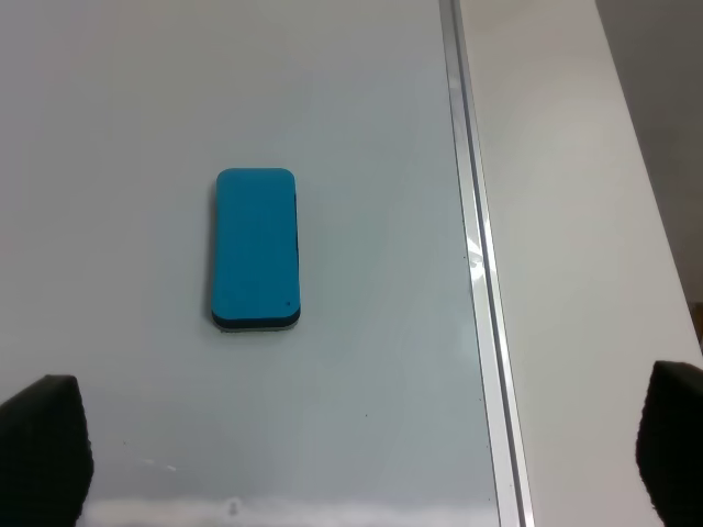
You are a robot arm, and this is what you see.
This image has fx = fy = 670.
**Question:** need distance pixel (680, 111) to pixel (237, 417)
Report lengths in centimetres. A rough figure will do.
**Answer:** 84 cm.

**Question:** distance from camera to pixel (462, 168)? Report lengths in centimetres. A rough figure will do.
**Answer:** 52 cm.

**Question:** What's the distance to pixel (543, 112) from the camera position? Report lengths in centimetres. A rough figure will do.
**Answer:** 57 cm.

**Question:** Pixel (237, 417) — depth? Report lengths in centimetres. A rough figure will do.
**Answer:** 38 cm.

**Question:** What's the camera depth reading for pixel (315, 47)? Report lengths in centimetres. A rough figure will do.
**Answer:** 58 cm.

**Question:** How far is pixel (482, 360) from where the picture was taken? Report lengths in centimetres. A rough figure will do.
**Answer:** 42 cm.

